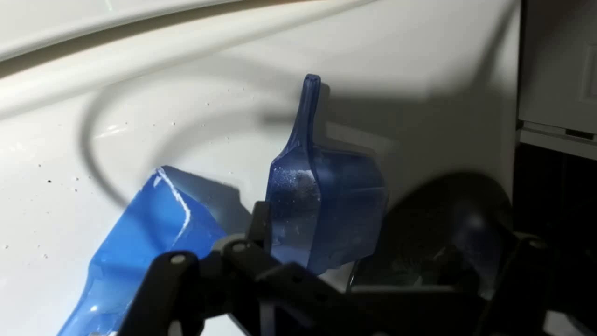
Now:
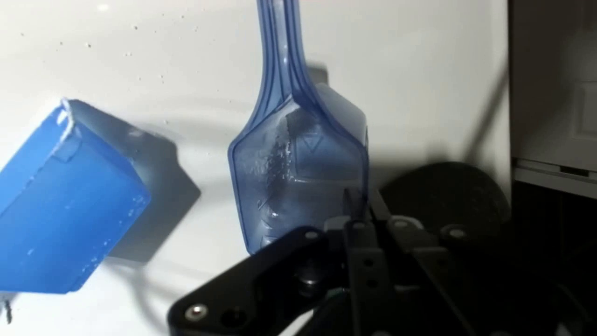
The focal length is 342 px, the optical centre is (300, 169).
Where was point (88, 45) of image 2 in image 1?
[174, 124]
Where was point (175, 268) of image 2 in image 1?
hidden
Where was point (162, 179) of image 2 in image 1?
[228, 215]
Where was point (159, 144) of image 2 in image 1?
[226, 190]
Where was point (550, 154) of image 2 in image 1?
[556, 117]
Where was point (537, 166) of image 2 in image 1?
[543, 129]
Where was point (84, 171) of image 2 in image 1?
[195, 240]
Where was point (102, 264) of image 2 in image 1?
hidden
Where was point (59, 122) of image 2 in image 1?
[154, 185]
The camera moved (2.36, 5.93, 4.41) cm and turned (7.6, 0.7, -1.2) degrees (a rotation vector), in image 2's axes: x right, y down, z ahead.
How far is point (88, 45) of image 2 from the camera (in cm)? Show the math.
Match in image 1: (174, 124)
Lens distortion: small
Without the rotation = (174, 124) rotated by (-7.6, -0.7, 1.2) degrees = (171, 167)
Disparity in y = 167 - 45 = 122 px
Pixels from centre = 167 - 169 = -2 px
Depth = (focal length * move down - pixels from centre * move ahead) / disparity = (342 * 5.93 - (-2) * 4.41) / 122 = (2028.06 - (-8.82)) / 122 = 2036.88 / 122 = 16.7 cm
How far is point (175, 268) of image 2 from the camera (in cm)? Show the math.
Match in image 1: hidden, so can't triangulate
Depth: about 21.5 cm
